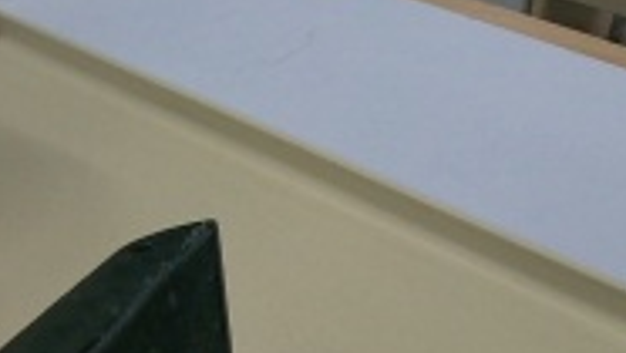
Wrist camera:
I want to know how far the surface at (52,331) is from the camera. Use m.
About 0.076 metres
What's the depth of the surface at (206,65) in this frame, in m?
About 0.371 metres
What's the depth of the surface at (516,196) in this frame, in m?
About 0.281 metres
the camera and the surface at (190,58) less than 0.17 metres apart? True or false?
False
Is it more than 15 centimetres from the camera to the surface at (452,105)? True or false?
True
